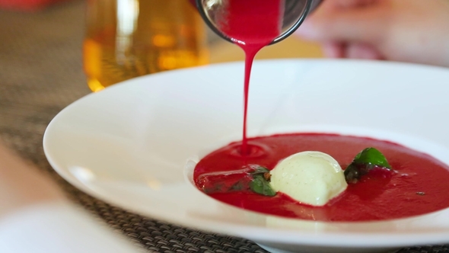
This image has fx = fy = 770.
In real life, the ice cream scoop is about 42 mm long.
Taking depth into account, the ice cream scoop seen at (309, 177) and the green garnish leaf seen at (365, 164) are 40 mm apart.
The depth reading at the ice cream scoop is 431 mm.
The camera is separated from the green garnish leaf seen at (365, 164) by 449 mm.
